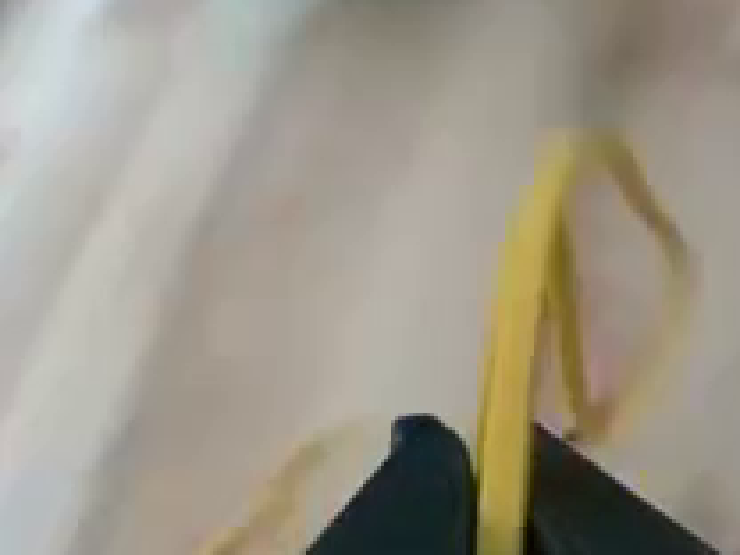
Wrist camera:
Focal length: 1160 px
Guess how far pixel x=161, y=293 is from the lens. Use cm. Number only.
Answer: 33
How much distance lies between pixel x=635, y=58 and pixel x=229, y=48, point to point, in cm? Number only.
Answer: 13
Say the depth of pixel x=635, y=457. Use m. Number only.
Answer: 0.27
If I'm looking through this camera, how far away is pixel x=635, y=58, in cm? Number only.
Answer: 34
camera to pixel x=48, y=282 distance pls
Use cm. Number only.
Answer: 34
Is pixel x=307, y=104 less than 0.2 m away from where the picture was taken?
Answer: No.
